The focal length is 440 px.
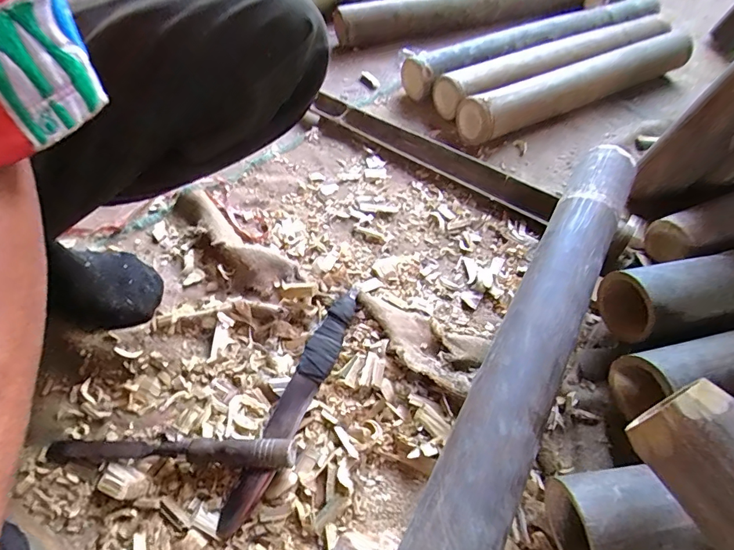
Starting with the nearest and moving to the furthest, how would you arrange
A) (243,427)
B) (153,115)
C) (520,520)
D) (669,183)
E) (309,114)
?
1. (153,115)
2. (520,520)
3. (243,427)
4. (669,183)
5. (309,114)

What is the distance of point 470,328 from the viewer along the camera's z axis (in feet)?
1.705

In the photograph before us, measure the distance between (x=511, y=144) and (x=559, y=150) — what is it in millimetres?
76

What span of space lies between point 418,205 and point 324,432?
0.337 meters

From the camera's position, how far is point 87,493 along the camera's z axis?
41.1 cm

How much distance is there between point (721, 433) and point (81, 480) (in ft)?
1.698

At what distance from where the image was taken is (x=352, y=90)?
2.642 feet

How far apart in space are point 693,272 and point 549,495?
0.283m

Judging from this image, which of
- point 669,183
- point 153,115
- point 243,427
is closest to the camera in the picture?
point 153,115

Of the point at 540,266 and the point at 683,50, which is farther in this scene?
the point at 683,50

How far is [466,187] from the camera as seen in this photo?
0.637 meters

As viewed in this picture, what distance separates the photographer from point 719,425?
0.271m

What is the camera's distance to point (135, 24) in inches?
12.69

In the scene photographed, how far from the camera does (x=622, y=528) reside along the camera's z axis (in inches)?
12.78

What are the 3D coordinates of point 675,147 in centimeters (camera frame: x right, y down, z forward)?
(41.0, -17.0, 58.6)

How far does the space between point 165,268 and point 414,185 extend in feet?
1.182

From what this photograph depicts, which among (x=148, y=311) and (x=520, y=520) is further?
(x=148, y=311)

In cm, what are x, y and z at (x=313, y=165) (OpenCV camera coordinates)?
(-8.1, -16.7, 67.1)

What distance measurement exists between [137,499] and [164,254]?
29.3 centimetres

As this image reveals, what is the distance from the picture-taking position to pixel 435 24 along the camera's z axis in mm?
829

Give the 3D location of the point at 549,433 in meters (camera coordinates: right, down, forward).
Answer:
(0.185, 0.161, 0.447)

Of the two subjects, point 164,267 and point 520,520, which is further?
point 164,267

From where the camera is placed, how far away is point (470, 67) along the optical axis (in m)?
0.747
